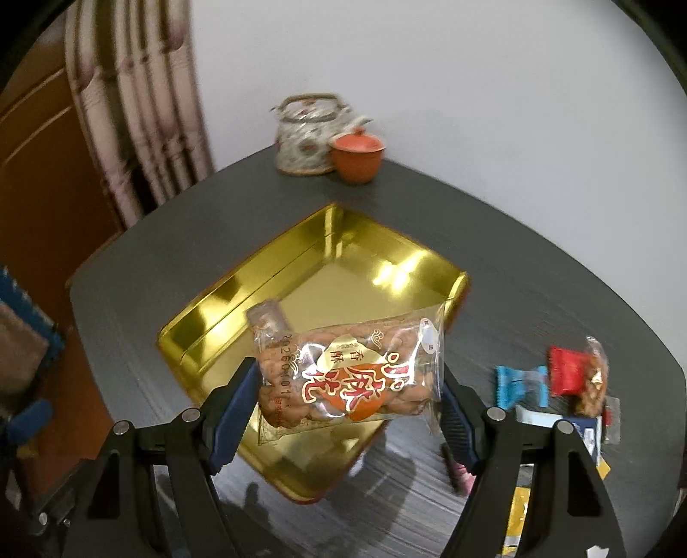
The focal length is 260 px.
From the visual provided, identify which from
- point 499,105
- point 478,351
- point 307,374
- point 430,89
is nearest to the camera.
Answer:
point 307,374

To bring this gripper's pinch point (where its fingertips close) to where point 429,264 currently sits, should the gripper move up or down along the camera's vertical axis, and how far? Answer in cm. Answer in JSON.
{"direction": "up", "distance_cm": 6.3}

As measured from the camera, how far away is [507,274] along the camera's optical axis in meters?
0.300

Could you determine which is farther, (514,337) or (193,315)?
(514,337)

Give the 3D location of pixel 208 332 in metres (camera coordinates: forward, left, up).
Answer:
(0.230, 0.129, -0.040)

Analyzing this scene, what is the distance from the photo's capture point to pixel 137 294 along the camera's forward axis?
0.841 ft

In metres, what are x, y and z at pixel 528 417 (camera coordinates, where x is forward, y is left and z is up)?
(0.173, -0.165, -0.113)

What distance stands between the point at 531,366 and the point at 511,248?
0.620ft

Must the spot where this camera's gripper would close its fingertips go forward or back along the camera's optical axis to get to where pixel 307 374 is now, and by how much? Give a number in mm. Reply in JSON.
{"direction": "back", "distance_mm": 30}

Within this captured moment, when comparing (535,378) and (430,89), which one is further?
(430,89)

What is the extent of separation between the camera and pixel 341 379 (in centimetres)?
9.6

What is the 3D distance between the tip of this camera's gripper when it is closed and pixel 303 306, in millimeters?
135

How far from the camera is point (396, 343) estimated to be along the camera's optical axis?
0.101m

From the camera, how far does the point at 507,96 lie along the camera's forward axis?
25.7cm

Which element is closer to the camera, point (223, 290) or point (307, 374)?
point (307, 374)

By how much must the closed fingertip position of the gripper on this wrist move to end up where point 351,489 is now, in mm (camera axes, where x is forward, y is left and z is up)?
(30, -5, -114)

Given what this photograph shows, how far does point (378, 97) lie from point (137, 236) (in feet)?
1.576

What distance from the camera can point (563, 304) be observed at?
0.896 feet

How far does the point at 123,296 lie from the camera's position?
0.830 feet

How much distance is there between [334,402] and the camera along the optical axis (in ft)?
0.304

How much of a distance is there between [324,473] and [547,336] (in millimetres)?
283

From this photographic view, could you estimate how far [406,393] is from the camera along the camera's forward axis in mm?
93

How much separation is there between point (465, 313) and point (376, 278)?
104 mm

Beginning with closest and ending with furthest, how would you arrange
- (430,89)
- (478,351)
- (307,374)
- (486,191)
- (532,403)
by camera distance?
1. (307,374)
2. (532,403)
3. (478,351)
4. (430,89)
5. (486,191)

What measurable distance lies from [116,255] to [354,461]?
1.391 ft

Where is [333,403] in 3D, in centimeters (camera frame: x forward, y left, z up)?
(9.3, 0.3, -4.2)

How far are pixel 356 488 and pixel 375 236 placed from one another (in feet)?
0.794
